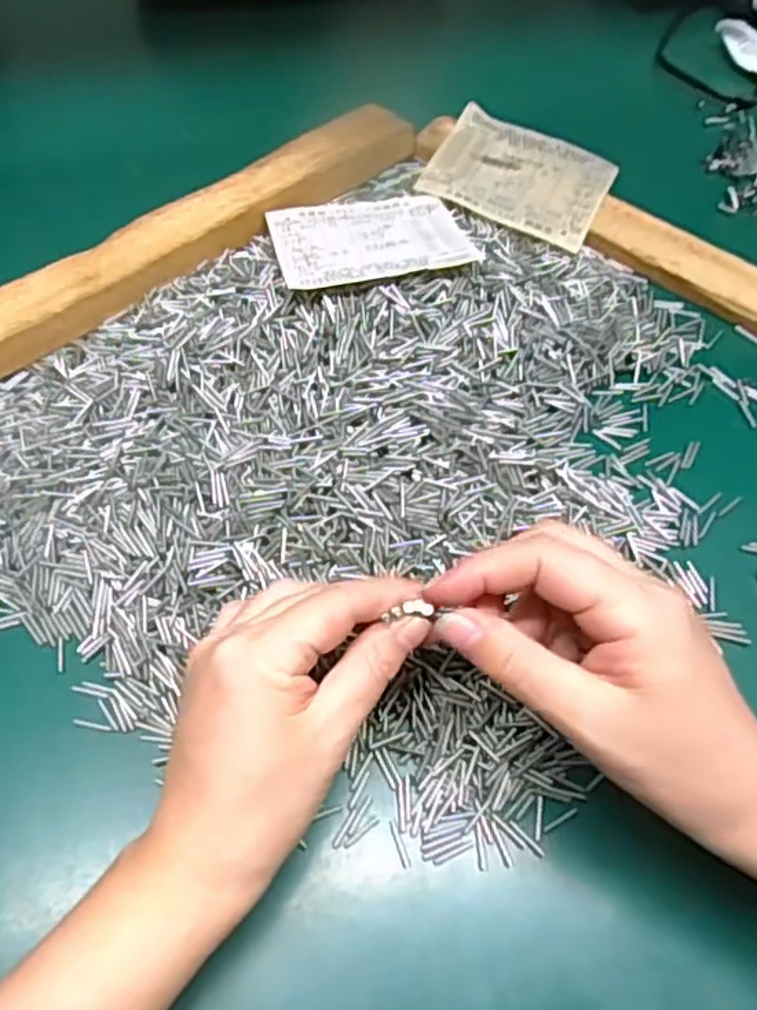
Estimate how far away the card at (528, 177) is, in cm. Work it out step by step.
Edges: (440, 145), (598, 212)
Actual span: about 11.0 cm
Apparent span = sqrt((598 - 440)^2 + (212 - 145)^2) = 172 px
Focal length: about 770 px
Depth = focal length * actual span / apparent span = 770 * 11.0 / 172 = 49.2 cm
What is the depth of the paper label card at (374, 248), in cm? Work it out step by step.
Edges: (276, 259), (465, 232)
Actual span: about 11.2 cm
Apparent span = sqrt((465 - 276)^2 + (259 - 232)^2) = 191 px
Depth = focal length * actual span / apparent span = 770 * 11.2 / 191 = 45.2 cm
